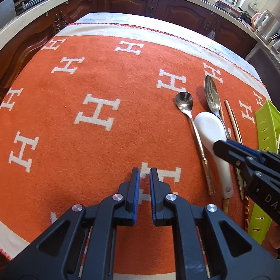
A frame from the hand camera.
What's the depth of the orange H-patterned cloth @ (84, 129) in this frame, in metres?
Approximately 0.143 metres
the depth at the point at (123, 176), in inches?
Approximately 5.3 inches
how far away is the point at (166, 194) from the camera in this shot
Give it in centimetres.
Approximately 8.1 centimetres
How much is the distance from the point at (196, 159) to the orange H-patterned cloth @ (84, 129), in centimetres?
Approximately 14.0 centimetres
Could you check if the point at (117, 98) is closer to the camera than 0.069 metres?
No
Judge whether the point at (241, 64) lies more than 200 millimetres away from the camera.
Yes
